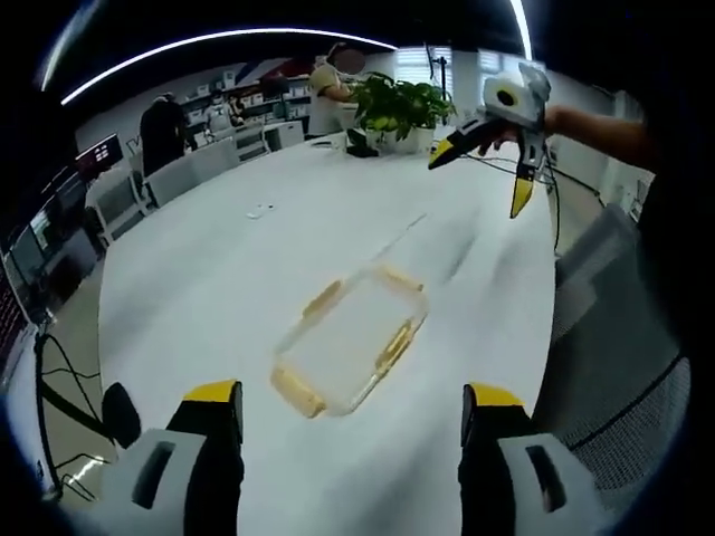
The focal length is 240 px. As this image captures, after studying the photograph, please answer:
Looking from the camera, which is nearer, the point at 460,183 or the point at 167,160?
the point at 460,183

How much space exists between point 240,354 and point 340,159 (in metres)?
0.73

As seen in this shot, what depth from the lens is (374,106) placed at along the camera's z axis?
663 mm

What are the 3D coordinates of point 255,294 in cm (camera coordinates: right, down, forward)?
(-13.8, 2.5, 30.9)

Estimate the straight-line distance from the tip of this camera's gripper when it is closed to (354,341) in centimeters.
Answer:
12.5

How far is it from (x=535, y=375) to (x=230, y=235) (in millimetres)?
556

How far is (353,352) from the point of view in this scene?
0.780 feet

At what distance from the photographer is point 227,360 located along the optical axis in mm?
234

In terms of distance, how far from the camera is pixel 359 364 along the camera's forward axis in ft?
0.74

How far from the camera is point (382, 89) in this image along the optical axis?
0.62 metres

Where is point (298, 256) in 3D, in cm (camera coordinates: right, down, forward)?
(-8.7, -3.1, 36.3)

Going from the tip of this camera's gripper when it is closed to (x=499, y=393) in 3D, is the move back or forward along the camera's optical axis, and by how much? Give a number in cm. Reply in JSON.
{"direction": "back", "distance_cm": 3.7}

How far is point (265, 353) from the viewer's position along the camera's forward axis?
24.0 centimetres

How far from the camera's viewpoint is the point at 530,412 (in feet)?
0.53

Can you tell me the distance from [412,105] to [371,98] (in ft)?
0.47

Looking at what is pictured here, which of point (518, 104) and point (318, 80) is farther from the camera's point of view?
point (318, 80)

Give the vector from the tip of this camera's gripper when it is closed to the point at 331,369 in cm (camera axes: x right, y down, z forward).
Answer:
(-2.1, 4.3, 10.1)

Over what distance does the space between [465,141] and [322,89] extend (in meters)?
1.45

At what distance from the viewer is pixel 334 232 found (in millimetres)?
406

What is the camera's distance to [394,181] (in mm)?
575

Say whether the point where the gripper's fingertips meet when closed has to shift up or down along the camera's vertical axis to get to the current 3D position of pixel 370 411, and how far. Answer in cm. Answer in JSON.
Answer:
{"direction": "down", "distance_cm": 7.3}

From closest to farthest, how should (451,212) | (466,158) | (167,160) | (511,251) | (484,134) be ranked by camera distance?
(484,134) < (511,251) < (451,212) < (466,158) < (167,160)

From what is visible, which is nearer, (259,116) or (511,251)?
(511,251)

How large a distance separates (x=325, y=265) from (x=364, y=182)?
0.33 m

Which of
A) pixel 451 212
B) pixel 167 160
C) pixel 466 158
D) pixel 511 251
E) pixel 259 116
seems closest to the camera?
pixel 511 251

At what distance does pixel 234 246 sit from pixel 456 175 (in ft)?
2.01

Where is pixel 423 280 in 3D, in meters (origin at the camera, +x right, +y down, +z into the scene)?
(0.093, 0.007, 0.307)
